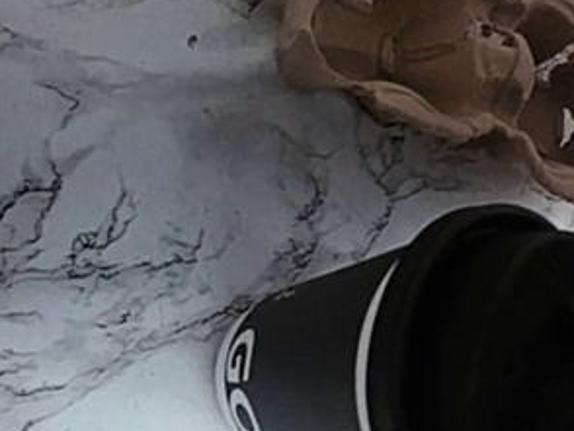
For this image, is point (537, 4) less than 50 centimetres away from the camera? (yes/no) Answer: Yes
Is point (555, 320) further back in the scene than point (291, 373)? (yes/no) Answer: No
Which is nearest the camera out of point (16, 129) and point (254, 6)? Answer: point (16, 129)
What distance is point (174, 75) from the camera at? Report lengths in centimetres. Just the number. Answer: 23.9
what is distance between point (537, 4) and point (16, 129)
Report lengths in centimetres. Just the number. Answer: 23.0
